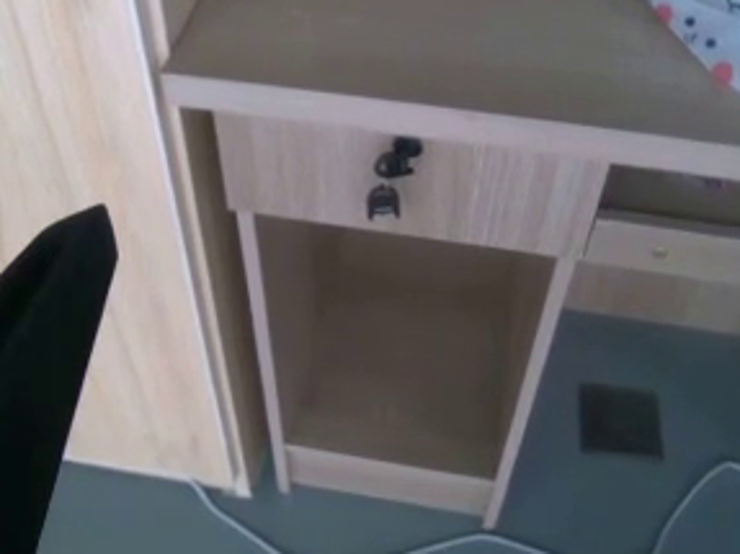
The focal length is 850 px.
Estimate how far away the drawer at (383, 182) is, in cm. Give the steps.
Physical span ≈ 26.4 cm
Opposite edges: (222, 160), (595, 211)
Span in pixels = √((595 − 222)² + (211 − 160)²) = 376 px
Distance = focal length × physical span ÷ span in pixels = 850 × 26.4 ÷ 376 = 59.7 cm
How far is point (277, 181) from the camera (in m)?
0.610
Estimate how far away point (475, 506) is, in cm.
97.0
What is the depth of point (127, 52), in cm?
53.2
